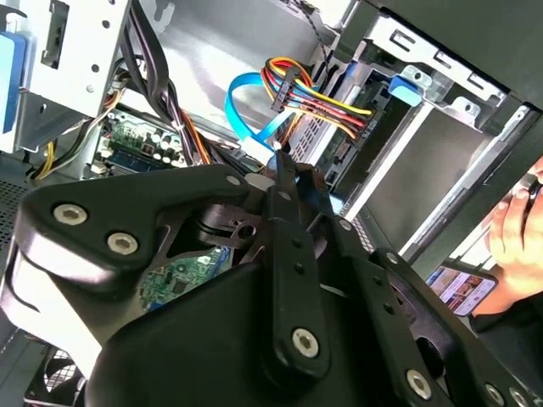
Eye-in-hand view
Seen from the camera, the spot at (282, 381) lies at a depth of 62 mm.
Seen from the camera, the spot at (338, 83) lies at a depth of 220 mm.
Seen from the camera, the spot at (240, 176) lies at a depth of 120 mm.
